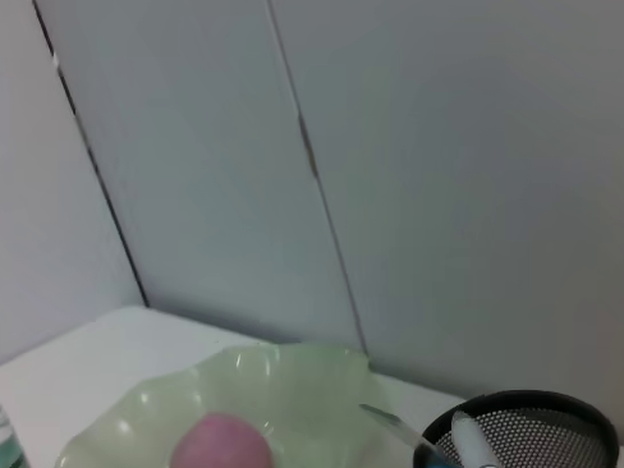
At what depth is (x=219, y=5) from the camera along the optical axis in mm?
597

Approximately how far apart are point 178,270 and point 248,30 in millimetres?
346

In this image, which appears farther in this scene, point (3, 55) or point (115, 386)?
point (3, 55)

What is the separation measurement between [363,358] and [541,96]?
0.719 feet

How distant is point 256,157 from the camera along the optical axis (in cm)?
64.5

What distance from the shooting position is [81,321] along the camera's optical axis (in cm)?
91.1

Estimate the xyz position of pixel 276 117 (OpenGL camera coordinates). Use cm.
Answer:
(-2.7, 9.1, -60.0)

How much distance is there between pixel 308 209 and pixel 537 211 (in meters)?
0.22

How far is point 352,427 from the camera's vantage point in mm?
504

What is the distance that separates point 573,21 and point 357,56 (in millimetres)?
161

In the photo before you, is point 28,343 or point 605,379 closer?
point 605,379

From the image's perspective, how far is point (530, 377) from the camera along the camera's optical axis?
0.51 meters

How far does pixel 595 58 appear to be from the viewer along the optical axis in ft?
1.25

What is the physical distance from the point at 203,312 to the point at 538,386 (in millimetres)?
431

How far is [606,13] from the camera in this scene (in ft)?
1.21

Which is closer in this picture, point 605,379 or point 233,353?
point 605,379

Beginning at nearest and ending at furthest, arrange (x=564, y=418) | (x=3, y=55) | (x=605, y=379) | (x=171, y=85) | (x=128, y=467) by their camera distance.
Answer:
(x=564, y=418), (x=605, y=379), (x=128, y=467), (x=171, y=85), (x=3, y=55)

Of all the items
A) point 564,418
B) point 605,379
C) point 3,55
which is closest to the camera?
point 564,418

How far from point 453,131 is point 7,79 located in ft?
1.82

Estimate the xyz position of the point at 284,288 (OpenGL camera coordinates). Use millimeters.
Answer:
(-25, -49, -697)

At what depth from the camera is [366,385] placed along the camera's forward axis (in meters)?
0.51

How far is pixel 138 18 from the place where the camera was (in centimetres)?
69.5

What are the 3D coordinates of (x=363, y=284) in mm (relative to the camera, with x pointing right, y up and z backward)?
(40, -40, -604)
